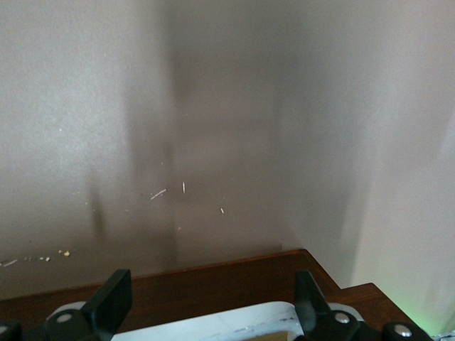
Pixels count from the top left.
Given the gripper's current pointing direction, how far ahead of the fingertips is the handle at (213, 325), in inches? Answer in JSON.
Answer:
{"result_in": 0.5}
